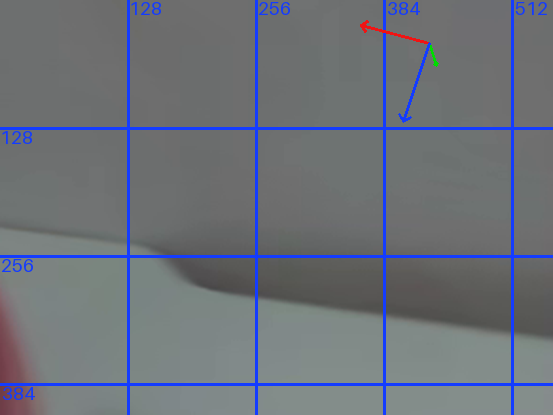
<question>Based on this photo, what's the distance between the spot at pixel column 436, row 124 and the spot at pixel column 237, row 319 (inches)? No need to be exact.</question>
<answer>6 inches</answer>
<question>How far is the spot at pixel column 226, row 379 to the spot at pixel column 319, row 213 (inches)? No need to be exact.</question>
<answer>3 inches</answer>
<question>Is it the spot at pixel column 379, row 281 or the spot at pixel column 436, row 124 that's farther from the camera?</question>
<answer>The spot at pixel column 379, row 281</answer>
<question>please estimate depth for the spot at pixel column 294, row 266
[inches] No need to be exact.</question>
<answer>21 inches</answer>
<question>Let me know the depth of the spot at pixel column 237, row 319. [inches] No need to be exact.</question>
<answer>20 inches</answer>
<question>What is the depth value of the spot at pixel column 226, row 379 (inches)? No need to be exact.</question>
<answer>19 inches</answer>
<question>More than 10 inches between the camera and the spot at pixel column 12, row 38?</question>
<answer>Yes</answer>
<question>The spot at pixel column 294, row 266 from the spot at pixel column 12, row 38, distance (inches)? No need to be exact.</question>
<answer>6 inches</answer>
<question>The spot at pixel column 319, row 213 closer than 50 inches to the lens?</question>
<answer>Yes</answer>
